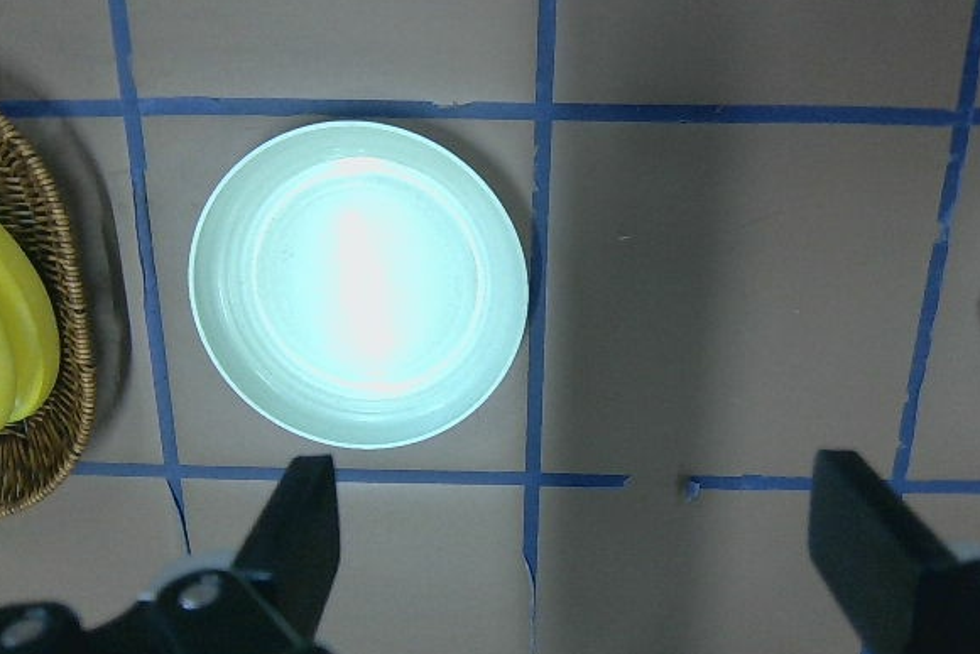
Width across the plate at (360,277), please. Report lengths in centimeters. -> approx. 19.5 centimetres
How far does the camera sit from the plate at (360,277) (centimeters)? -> approx. 47.3 centimetres
